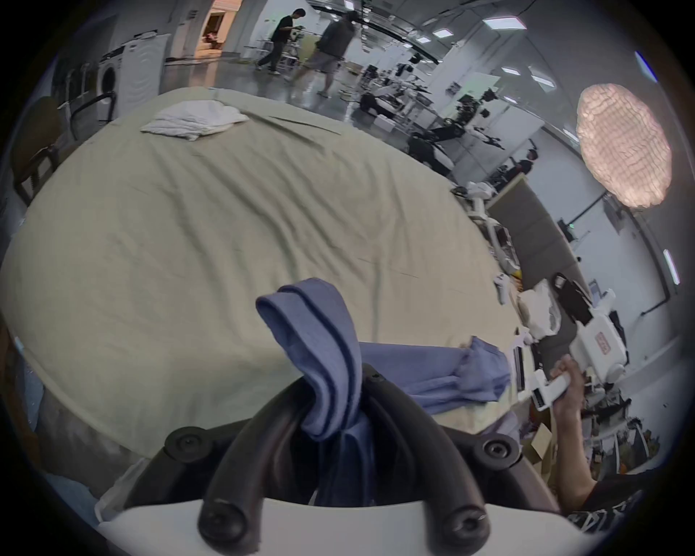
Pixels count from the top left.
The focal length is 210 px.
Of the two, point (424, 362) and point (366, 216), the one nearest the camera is point (424, 362).
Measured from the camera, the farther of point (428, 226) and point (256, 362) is point (428, 226).
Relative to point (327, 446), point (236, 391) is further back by 113 mm.
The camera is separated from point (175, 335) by 178 mm.
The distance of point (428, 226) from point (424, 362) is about 406 mm.
